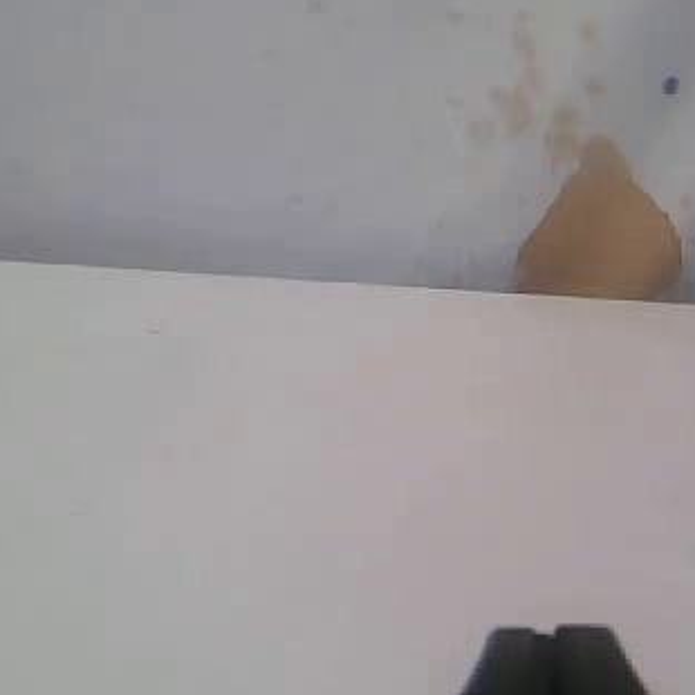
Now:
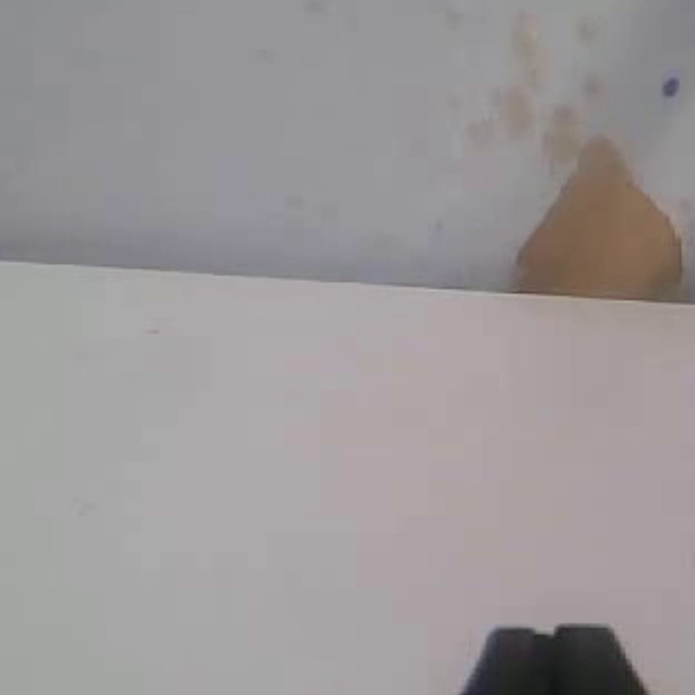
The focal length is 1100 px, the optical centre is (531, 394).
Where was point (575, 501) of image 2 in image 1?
[575, 500]
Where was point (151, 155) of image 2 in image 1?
[151, 154]
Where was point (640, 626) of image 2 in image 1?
[639, 624]
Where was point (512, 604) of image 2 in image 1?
[510, 604]
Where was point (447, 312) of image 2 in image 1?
[447, 311]
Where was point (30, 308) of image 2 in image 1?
[30, 306]
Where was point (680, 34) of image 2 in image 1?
[680, 33]
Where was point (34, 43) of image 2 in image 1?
[34, 42]
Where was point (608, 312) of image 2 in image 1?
[608, 311]
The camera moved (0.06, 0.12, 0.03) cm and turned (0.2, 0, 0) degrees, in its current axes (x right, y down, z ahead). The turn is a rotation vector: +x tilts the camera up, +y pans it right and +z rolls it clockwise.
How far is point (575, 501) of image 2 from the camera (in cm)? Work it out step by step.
Same point in image 1: (575, 500)
Lens distortion: small
Corrected for the turn = (575, 500) rotated by (-0.2, 0, 0) degrees = (575, 504)
Parallax in y = 504 - 501 = 3 px, too small to triangulate
Depth by eye ~ 48.4 cm
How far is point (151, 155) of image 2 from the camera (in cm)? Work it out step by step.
Same point in image 1: (151, 154)
Lens distortion: small
Corrected for the turn = (151, 154) rotated by (-0.2, 0, 0) degrees = (151, 158)
Parallax in y = 158 - 155 = 3 px, too small to triangulate
Depth by eye ~ 66.5 cm
